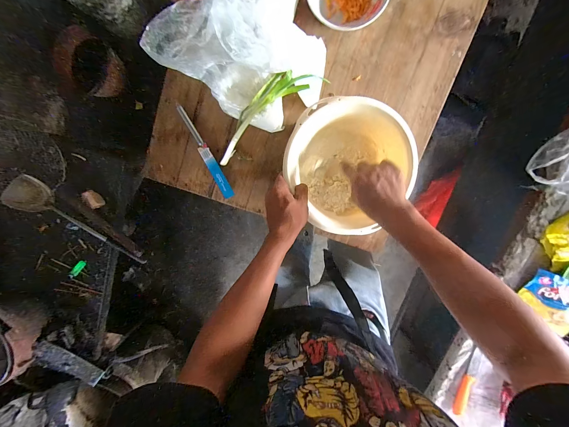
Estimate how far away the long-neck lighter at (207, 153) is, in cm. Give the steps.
Opposite edges: (178, 104), (230, 197)
True span ≈ 24.0 cm
Span in pixels = sqrt((230 - 178)^2 + (197 - 104)^2) = 107 px
Focal length ≈ 240 px
Depth = focal length * true span / span in pixels = 240 * 24.0 / 107 = 53.8 cm
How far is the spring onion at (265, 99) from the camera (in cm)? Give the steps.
Opposite edges: (219, 163), (324, 78)
True span ≈ 27.7 cm
Span in pixels = sqrt((324 - 219)^2 + (163 - 78)^2) = 135 px
Depth = focal length * true span / span in pixels = 240 * 27.7 / 135 = 49.2 cm
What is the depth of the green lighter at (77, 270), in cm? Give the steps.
Opposite edges: (85, 260), (70, 278)
True span ≈ 8.5 cm
Span in pixels = sqrt((85 - 70)^2 + (278 - 260)^2) = 23 px
Depth = focal length * true span / span in pixels = 240 * 8.5 / 23 = 88.7 cm
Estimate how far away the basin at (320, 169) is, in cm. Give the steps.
Opposite edges: (350, 96), (350, 235)
True span ≈ 28.6 cm
Span in pixels = 235 - 96 = 139 px
Depth = focal length * true span / span in pixels = 240 * 28.6 / 139 = 49.4 cm
